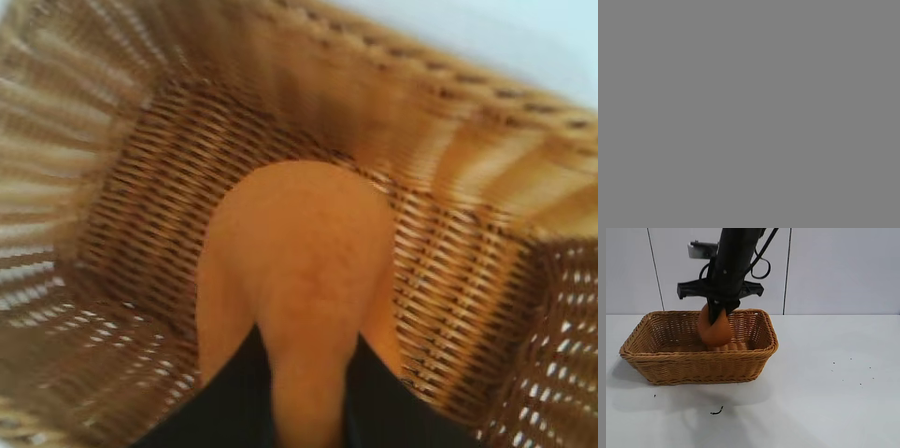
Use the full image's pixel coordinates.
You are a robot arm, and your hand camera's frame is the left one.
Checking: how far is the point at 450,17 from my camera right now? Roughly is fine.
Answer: 18 centimeters
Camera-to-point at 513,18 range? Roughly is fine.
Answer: 18 centimeters
